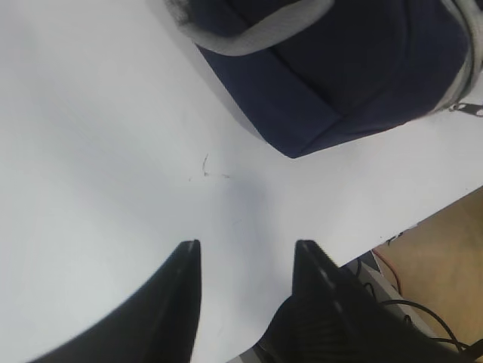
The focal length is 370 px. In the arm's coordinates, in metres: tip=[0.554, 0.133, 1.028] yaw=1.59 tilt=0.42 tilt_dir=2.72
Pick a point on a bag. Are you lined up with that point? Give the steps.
Bag: pixel (285, 47)
Where the gripper would land: (202, 209)
Offset right in the image ≈ 0.041 m
Offset up in the image ≈ 0.104 m
Image right, in the arm's axes = (cos(yaw), sin(yaw)) = (cos(1.59), sin(1.59)) = (-0.019, 1.000)
Image up, in the arm's axes = (-sin(yaw), cos(yaw)) = (-1.000, -0.019)
Move = offset right × image right + offset up × image up = 0.041 × (-0.019, 1.000) + 0.104 × (-1.000, -0.019) = (-0.105, 0.039) m
Goal = tip + move = (0.554, 0.133) + (-0.105, 0.039) = (0.449, 0.172) m
Length of the move = √((-0.105)² + 0.039²) = 0.112 m
Lined up (within 0.02 m)? 0.112 ≥ 0.02, so no
